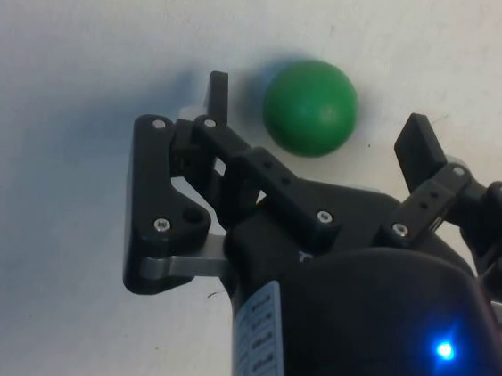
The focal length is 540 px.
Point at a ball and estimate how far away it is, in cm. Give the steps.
Location: (308, 107)
Opposite edges: (277, 142), (344, 74)
Size in pixels = √((344 - 277)² + (142 - 74)²) = 95 px
Real size ≈ 4.2 cm
Depth = focal length · real size / size in pixels = 540 · 4.2 / 95 = 23.9 cm
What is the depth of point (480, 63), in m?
0.274
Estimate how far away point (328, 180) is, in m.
0.310
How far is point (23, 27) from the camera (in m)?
0.238
